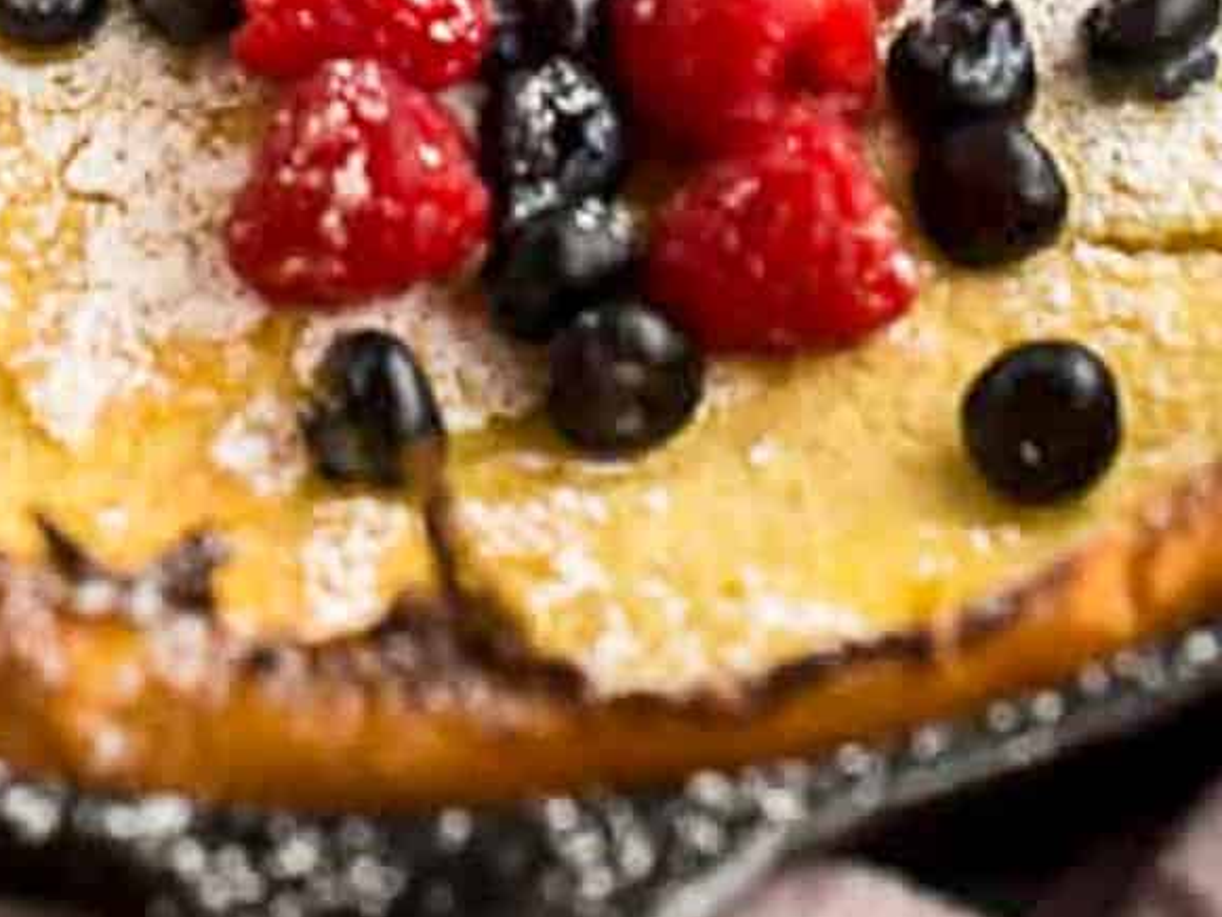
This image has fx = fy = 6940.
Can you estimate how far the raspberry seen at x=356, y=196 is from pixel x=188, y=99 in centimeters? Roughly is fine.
~3 centimeters
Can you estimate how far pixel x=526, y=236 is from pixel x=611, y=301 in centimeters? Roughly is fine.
~1 centimeter
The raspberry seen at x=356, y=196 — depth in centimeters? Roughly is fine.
~58 centimeters
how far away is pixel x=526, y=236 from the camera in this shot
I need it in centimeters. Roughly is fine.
~58 centimeters
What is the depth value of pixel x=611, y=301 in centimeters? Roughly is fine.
~58 centimeters
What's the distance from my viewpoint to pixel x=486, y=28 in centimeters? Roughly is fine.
~59 centimeters
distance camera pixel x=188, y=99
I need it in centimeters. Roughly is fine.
~60 centimeters
